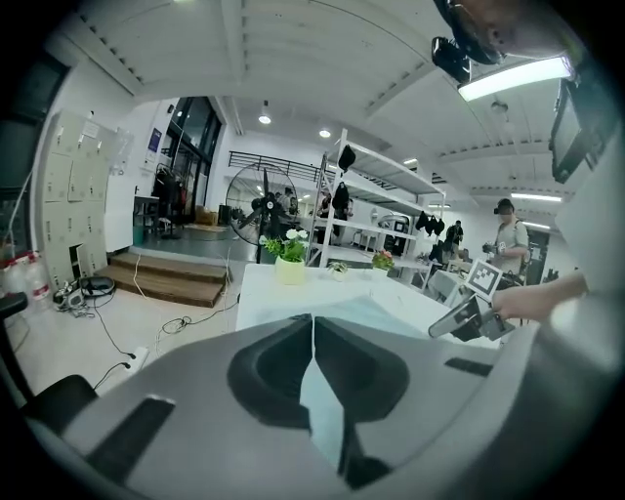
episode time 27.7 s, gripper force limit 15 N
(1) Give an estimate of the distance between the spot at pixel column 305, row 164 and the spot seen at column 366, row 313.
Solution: About 7.78 m.
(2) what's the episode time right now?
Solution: The episode time is 27.7 s.
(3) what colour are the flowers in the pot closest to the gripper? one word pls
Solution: White
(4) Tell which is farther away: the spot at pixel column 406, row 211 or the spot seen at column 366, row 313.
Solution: Farther: the spot at pixel column 406, row 211
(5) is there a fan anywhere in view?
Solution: Yes, there's a large black fan behind the table.
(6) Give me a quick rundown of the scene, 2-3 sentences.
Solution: A wrist or hand-held camera looks past dark gripper jaws at a white table with small potted plants on it, in a large white-walled workspace. Behind it are a big black fan, a white shelving unit and some wooden steps, with lockers on the left. On the right an arm reaches in near a handheld device with a black-and-white square marker, and a person in a cap stands further back.
